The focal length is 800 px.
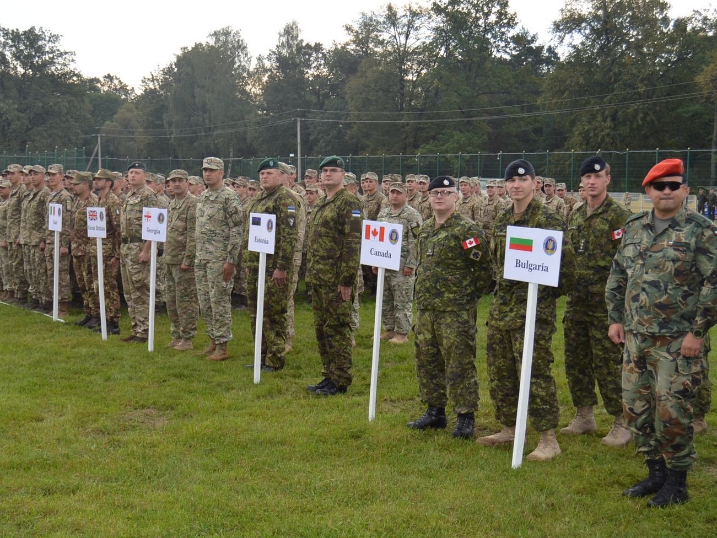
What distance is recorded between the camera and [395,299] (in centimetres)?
1094

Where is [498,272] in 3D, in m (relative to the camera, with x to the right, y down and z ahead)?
(1.04, 0.02, 6.03)

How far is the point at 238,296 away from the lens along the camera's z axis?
14091mm

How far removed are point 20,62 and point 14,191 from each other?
204 ft

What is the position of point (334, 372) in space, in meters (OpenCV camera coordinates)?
(-0.24, 1.02, 7.90)

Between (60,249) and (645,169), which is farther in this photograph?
(645,169)

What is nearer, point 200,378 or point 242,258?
point 200,378

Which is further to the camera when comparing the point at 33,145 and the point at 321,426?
the point at 33,145

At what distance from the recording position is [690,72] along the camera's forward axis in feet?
177

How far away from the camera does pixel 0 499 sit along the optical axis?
5.05 metres

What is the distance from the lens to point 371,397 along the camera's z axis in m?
6.87

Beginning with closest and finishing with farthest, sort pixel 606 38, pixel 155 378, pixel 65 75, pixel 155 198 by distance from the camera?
pixel 155 378 → pixel 155 198 → pixel 606 38 → pixel 65 75

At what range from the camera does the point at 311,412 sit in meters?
7.17

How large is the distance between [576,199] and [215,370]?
42.9 ft

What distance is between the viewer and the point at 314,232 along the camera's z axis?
26.2 ft

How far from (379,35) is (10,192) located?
56482 mm

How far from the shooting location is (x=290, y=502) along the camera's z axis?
198 inches

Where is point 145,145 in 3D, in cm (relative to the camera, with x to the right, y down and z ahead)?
(-2037, -1181, 7586)

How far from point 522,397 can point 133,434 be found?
10.4 ft

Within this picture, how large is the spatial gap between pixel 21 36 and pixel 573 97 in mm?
46035

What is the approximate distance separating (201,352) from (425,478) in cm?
483

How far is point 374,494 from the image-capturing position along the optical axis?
5235 millimetres

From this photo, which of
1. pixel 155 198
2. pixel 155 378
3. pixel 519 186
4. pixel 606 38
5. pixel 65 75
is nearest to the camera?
pixel 519 186
